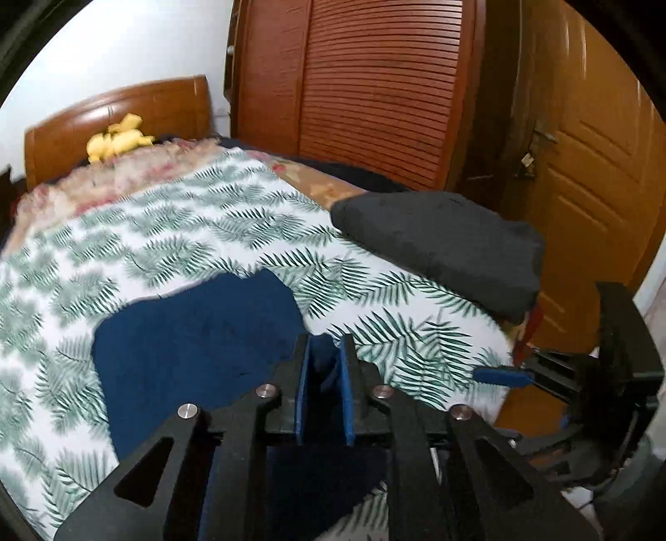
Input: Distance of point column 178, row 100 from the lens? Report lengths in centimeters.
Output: 109.4 cm
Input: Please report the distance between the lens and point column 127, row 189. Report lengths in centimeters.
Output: 65.0 cm
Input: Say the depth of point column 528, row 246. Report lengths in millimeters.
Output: 314 mm
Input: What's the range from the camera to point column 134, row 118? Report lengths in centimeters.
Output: 90.9 cm
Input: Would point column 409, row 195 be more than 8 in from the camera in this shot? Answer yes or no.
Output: yes
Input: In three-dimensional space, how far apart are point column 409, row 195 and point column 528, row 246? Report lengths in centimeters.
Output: 22.8 cm
